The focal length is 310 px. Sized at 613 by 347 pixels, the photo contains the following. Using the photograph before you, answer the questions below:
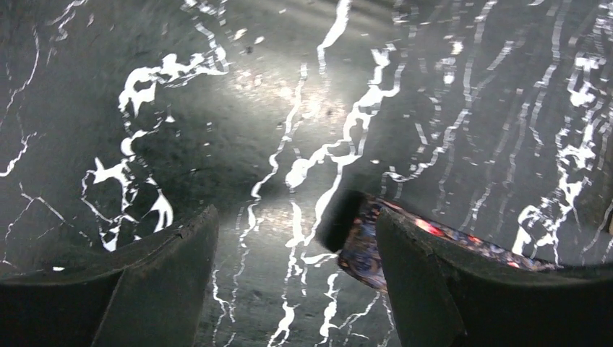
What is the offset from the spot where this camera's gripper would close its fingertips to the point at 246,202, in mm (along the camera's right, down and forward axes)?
(-33, -1, 54)

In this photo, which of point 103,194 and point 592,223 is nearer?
point 103,194

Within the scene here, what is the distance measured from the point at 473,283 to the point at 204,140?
162mm

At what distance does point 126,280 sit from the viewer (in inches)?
2.81

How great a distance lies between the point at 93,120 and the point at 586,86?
37.4 centimetres

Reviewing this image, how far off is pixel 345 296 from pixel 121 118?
0.639 feet

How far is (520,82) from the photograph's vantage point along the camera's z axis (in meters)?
0.244

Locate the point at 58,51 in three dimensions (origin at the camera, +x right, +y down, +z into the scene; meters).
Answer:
(-0.126, -0.065, 0.161)

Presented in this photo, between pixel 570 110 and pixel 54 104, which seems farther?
pixel 570 110

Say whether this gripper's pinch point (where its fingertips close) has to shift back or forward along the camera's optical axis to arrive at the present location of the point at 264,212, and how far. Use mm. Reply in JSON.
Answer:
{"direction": "forward", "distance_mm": 58}

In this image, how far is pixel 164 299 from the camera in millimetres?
92

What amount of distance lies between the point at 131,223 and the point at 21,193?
5.7 centimetres

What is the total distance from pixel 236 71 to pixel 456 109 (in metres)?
0.163

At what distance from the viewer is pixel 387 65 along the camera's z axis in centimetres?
21.2

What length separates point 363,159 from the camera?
220 mm

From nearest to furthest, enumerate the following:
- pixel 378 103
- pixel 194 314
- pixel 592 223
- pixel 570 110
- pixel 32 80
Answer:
pixel 194 314 < pixel 32 80 < pixel 378 103 < pixel 570 110 < pixel 592 223

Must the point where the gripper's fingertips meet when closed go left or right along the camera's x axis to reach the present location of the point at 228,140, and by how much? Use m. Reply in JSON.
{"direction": "left", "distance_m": 0.042}

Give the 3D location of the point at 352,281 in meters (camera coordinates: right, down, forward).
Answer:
(0.039, 0.080, 0.237)

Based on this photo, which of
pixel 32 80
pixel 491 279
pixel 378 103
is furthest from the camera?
pixel 378 103

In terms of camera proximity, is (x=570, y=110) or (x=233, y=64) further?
(x=570, y=110)

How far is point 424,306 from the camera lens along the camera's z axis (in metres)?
0.092

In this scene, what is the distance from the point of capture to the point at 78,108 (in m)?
0.168

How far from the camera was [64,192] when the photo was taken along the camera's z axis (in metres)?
0.174

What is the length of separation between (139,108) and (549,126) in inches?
12.36

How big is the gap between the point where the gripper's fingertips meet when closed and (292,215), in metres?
0.065

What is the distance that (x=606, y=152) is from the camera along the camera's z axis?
0.286 m

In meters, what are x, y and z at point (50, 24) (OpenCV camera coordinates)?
(-0.128, -0.078, 0.158)
